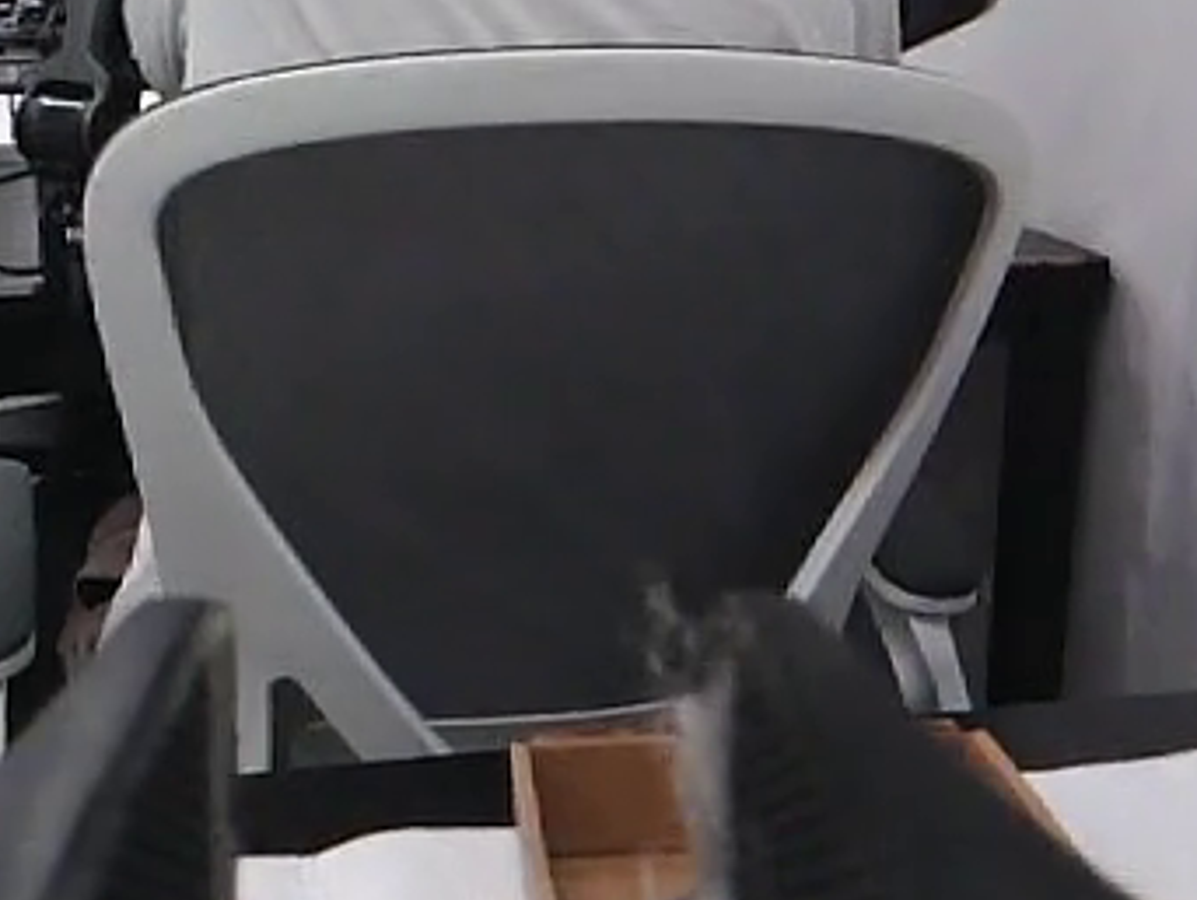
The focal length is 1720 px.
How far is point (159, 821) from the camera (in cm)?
9.7
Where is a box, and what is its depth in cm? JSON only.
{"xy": [603, 796], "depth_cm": 56.1}
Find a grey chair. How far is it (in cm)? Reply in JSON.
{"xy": [561, 400], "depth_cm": 78.7}
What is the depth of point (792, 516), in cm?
85.9
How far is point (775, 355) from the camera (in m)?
0.806
